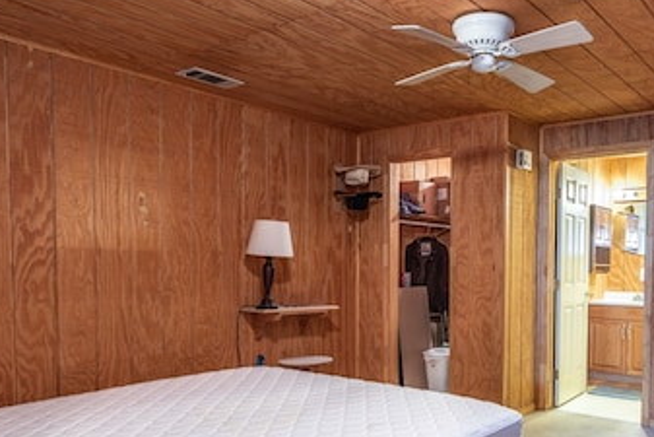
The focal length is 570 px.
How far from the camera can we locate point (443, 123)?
182 inches

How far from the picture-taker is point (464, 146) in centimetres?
446

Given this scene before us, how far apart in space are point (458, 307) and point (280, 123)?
201cm

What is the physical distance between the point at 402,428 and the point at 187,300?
2.14 m

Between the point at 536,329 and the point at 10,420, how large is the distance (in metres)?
3.59

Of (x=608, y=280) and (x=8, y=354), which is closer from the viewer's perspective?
(x=8, y=354)

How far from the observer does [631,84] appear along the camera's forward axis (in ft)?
11.4

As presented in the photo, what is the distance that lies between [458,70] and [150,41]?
1666 mm

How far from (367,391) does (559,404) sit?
2.38 meters

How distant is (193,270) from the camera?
4.15 m

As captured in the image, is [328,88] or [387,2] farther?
[328,88]

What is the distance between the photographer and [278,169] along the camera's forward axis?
4.71 metres

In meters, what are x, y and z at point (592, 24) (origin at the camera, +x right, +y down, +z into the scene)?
(1.26, -0.92, 2.67)

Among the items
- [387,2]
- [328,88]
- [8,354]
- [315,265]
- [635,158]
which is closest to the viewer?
[387,2]

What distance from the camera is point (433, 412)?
261 centimetres

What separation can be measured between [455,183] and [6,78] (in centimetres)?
287

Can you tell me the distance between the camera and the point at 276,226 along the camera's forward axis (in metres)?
4.30

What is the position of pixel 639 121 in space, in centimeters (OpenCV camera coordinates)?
(238, -75, 414)

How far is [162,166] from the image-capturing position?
4.06 meters

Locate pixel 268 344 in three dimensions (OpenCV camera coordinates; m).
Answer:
(-0.43, 1.00, 4.57)

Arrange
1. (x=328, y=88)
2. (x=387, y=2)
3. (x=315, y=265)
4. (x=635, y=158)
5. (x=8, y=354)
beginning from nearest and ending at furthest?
1. (x=387, y=2)
2. (x=8, y=354)
3. (x=328, y=88)
4. (x=315, y=265)
5. (x=635, y=158)

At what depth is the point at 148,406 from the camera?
2.87 meters

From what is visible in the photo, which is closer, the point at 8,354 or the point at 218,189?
the point at 8,354
